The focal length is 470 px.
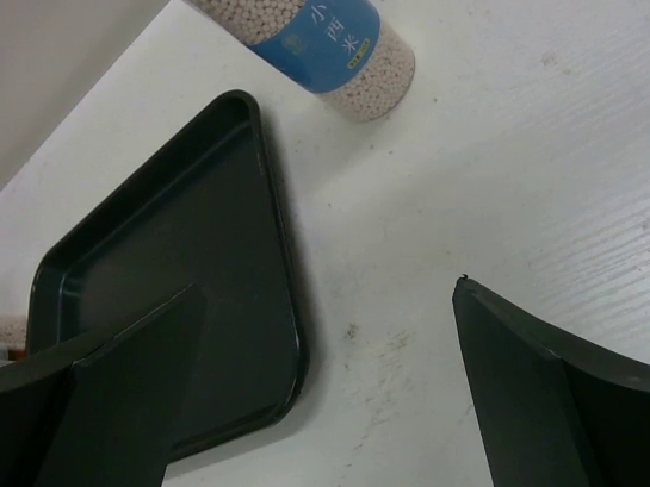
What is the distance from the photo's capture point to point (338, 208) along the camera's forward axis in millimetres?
283

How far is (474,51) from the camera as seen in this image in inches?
9.79

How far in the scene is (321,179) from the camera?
29.8 cm

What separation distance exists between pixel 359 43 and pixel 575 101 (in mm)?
107

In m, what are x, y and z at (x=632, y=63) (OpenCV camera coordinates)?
(0.134, -0.079, 0.195)

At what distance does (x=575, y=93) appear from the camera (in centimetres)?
20.8

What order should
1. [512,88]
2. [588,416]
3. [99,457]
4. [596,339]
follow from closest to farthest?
[588,416] < [99,457] < [596,339] < [512,88]

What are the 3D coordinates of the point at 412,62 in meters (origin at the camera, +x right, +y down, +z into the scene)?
(0.050, -0.105, 0.267)

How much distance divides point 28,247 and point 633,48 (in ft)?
2.125

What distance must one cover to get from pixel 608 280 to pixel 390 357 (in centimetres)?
10.6

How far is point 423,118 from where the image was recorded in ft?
0.849

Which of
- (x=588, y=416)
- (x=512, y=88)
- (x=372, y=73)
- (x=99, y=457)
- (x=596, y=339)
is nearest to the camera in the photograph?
(x=588, y=416)

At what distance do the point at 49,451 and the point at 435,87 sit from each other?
0.243 m

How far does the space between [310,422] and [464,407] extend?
9.0cm

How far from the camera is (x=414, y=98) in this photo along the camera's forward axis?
0.266 m

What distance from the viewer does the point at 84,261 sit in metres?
0.484

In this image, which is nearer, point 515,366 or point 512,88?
point 515,366

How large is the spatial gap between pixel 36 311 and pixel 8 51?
315 millimetres

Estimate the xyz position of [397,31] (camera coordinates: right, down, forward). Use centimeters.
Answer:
(4.6, -13.3, 28.8)

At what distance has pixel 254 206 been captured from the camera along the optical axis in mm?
333

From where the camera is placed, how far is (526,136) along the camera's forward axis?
21.9 centimetres

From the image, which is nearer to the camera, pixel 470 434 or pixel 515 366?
pixel 515 366

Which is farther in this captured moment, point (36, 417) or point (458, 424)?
point (458, 424)
